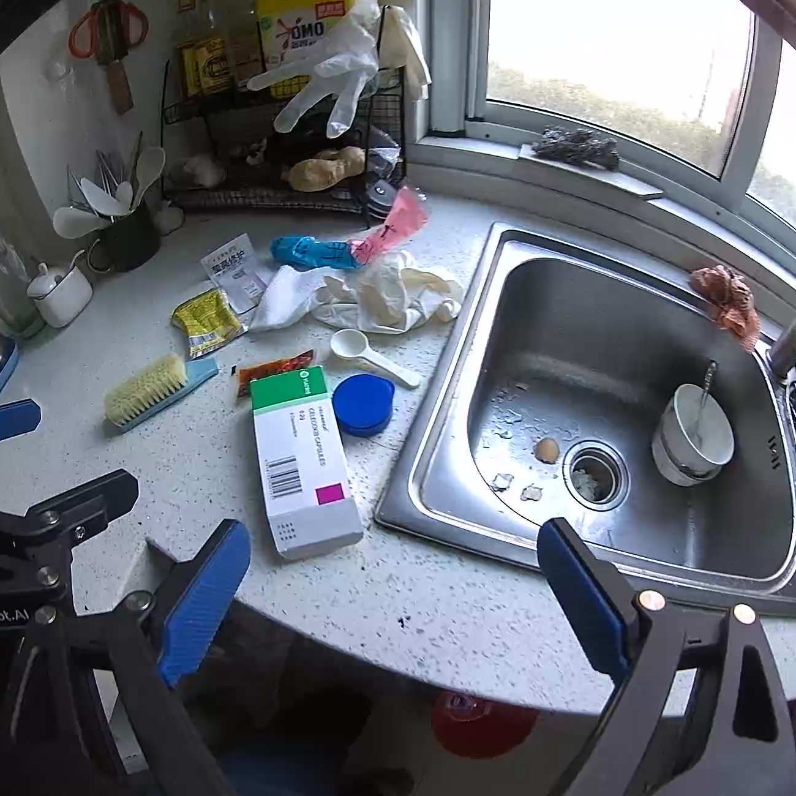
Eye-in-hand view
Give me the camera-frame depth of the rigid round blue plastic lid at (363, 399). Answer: 25.9 cm, roughly.
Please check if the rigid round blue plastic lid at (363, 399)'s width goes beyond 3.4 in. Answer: no
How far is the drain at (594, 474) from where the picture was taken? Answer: 46.6 cm or so.
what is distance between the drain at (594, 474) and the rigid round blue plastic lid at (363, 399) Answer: Estimated: 37.8 cm.
